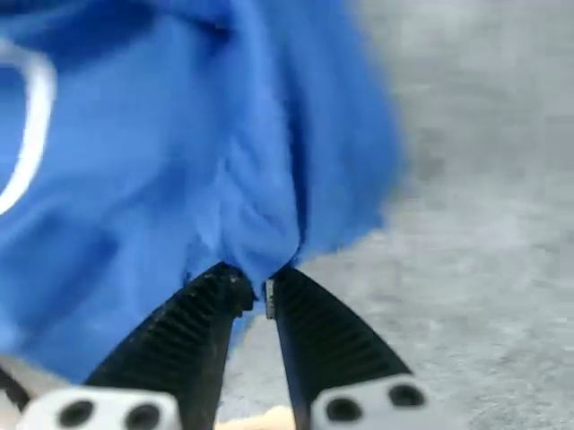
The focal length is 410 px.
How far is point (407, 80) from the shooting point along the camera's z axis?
5.03 inches

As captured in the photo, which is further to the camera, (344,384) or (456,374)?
(456,374)

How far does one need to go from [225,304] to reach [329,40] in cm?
8.4

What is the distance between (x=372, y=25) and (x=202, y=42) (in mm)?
52

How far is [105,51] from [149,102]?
0.020 meters

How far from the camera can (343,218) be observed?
15.0 centimetres

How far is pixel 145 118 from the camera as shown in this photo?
142 mm

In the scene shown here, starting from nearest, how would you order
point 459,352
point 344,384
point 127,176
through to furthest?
point 344,384
point 127,176
point 459,352

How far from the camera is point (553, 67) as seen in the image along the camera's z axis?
12.4 cm

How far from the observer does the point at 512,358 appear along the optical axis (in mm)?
207

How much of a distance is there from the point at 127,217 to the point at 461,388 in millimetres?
196

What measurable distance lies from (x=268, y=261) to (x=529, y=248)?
0.352ft

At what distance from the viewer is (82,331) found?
0.184 metres

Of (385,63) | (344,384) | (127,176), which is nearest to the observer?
(344,384)

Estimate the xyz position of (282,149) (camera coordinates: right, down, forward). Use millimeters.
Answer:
(0, -20, 136)

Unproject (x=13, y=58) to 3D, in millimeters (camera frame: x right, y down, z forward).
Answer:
(-85, -48, 128)

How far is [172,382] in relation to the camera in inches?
3.21

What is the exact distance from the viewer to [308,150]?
139 millimetres

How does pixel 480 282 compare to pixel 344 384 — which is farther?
pixel 480 282

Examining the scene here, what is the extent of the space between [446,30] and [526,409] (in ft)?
0.736

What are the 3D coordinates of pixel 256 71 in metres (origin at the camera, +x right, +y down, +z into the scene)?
(-0.008, -0.043, 0.126)

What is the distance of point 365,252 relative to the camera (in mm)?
170

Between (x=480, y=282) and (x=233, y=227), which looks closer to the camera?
(x=233, y=227)
